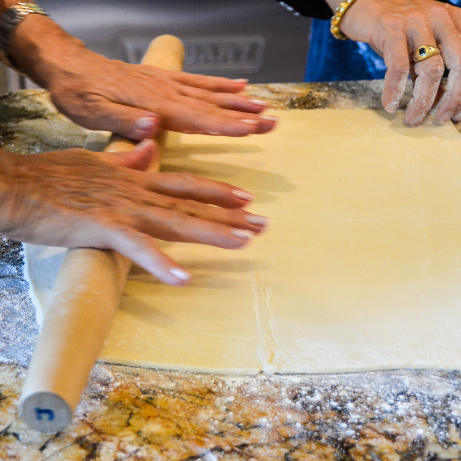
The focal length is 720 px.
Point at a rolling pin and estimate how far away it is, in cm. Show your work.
Location: (81, 304)
Opposite edges: (41, 429), (169, 35)
Size in pixels = sqrt((169 - 41)^2 + (429 - 35)^2) = 414 px
Real size: about 36.0 cm
Depth = focal length * real size / size in pixels = 720 * 36.0 / 414 = 62.6 cm
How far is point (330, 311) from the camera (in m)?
0.727
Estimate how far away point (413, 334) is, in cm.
70.4
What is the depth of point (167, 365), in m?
0.684
